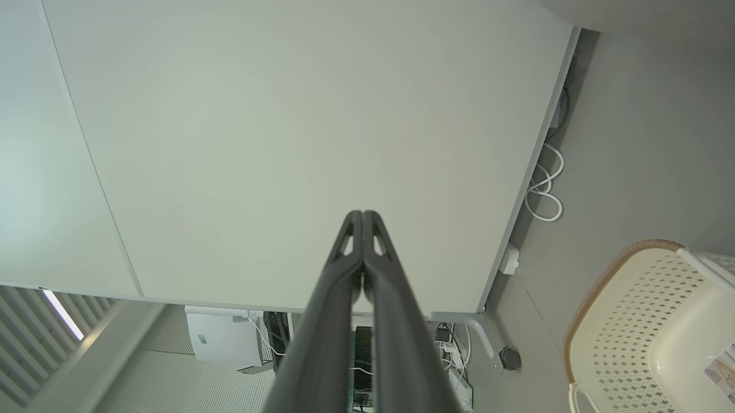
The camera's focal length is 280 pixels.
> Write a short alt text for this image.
Dark gripper fingers in front of a large white panel, with a cream basket at the lower right.
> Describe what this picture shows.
A tilted indoor view from a robot's gripper shows large pale panels, a grey floor with white cables, and a light-coloured basket with holes in its sides.
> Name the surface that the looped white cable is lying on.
The grey floor
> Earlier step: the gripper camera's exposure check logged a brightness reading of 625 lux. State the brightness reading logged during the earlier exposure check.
The logged brightness reading was 625 lux.
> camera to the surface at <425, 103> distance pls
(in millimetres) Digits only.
659
